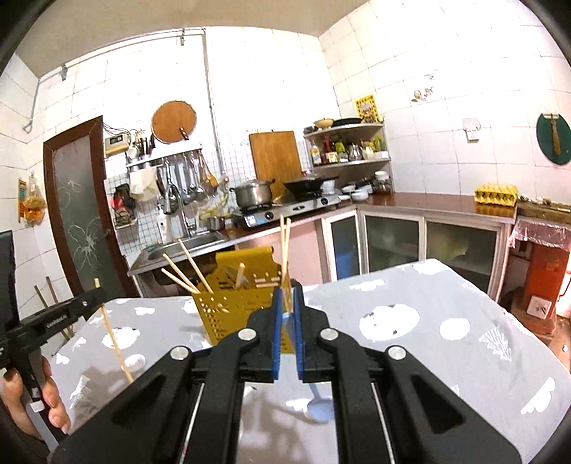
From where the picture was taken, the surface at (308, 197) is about 5.1 feet away.
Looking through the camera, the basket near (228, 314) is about 1.1 feet away.
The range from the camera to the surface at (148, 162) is 4.1 feet.
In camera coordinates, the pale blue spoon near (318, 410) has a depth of 0.7 feet.
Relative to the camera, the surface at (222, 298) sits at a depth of 1.0 feet.
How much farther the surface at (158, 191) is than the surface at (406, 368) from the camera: 4.2 feet.
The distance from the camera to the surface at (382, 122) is 5.4 feet.
